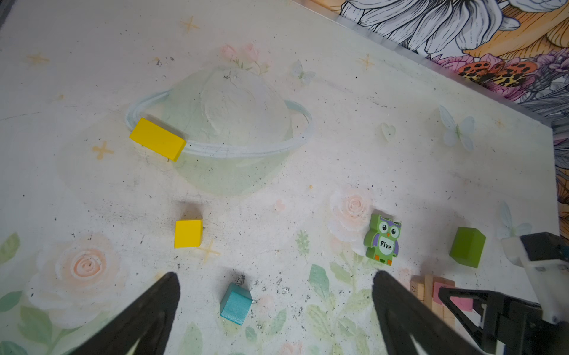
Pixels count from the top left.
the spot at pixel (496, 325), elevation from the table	0.12 m
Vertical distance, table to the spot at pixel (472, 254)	0.03 m
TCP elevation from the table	0.21 m
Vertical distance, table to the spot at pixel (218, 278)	0.00 m
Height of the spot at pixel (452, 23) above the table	0.06 m
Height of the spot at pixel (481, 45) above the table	0.05 m
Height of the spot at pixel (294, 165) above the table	0.00 m
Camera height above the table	0.31 m
